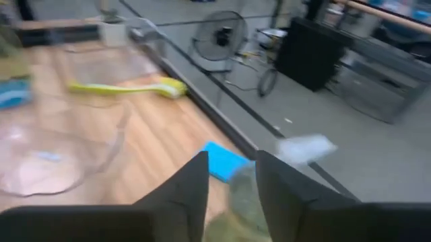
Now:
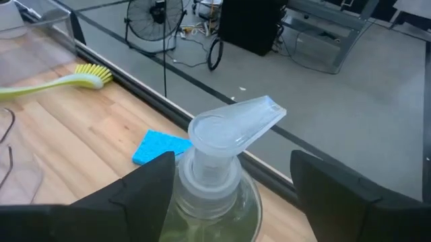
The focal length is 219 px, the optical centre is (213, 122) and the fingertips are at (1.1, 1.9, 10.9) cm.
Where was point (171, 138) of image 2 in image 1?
[226, 151]
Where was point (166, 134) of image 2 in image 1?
[222, 147]
